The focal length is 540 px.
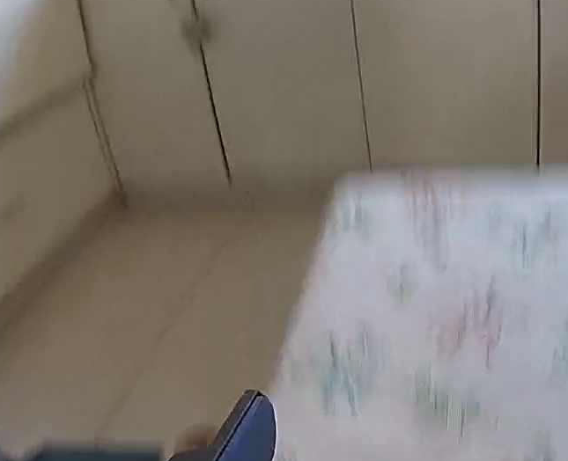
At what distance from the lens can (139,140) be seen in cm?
138.0

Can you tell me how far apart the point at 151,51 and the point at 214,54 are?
6.84 inches

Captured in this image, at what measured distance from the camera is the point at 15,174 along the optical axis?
1145 millimetres

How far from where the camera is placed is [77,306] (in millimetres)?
1162

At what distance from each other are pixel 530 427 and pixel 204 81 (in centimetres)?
115.5

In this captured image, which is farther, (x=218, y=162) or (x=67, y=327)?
(x=218, y=162)

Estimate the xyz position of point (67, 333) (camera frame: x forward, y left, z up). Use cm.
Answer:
(108.3, 47.6, -20.7)

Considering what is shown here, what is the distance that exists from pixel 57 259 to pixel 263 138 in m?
0.605

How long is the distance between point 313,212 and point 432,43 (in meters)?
0.483

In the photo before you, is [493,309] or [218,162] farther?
[218,162]

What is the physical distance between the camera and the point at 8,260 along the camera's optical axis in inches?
44.92

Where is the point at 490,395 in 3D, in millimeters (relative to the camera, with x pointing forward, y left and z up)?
(207, -84, -70)

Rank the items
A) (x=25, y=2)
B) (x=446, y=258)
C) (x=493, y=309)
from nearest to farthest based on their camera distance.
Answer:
(x=493, y=309), (x=446, y=258), (x=25, y=2)

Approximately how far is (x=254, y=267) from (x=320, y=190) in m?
0.262

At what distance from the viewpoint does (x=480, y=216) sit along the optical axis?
1.061 ft

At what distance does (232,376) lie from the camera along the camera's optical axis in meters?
0.874

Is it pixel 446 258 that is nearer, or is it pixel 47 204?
pixel 446 258

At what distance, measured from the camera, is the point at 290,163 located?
4.131 feet

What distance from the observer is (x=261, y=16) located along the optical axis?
1.095m

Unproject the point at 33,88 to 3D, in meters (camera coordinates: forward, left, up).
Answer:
(1.141, 0.607, 0.323)

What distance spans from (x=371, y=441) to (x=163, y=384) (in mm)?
754

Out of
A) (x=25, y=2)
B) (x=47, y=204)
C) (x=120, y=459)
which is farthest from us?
(x=47, y=204)

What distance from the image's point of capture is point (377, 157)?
1173 millimetres
